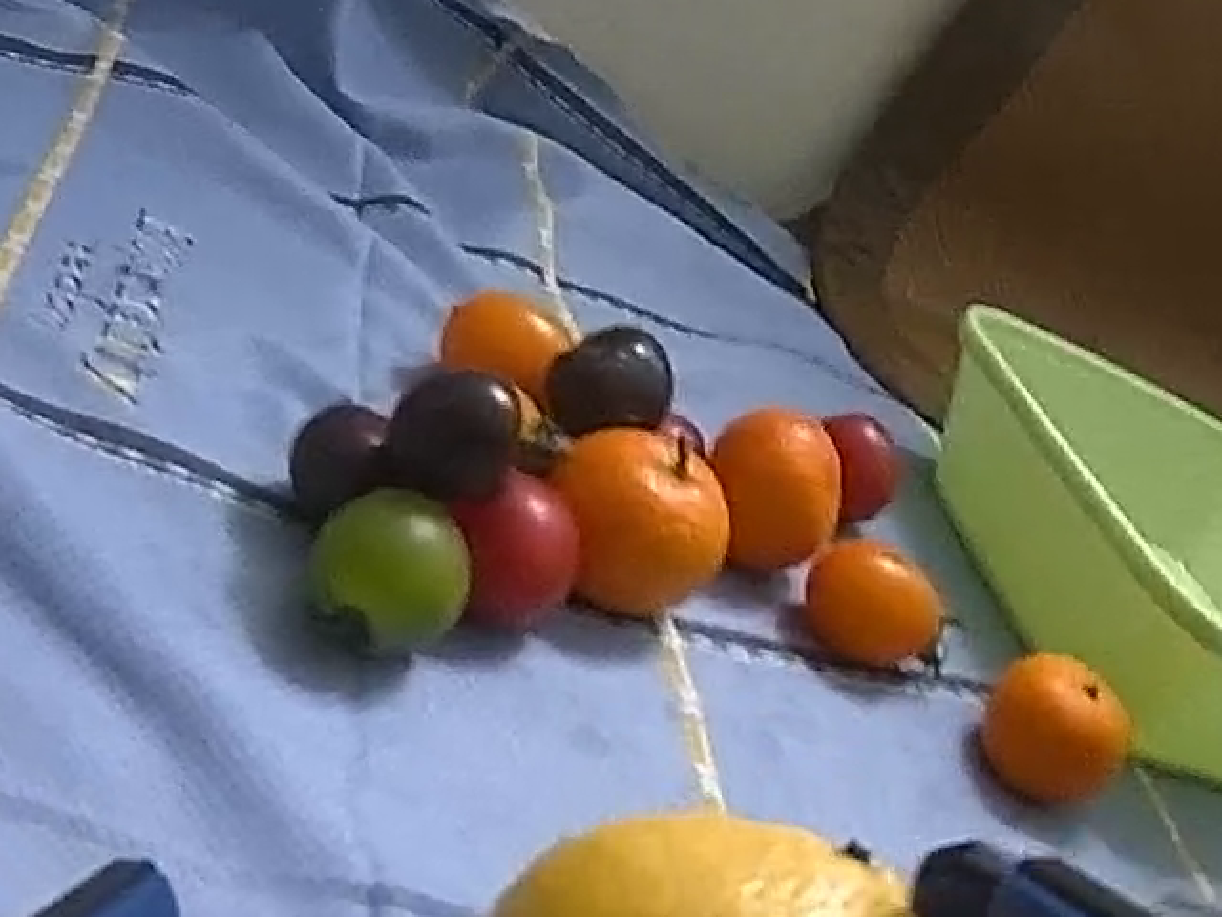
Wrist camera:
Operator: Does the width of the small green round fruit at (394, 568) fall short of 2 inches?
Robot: Yes
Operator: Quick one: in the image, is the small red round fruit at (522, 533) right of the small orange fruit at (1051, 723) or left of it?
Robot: left
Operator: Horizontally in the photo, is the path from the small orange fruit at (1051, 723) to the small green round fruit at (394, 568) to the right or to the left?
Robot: left
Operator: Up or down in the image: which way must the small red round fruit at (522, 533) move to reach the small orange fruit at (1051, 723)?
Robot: down
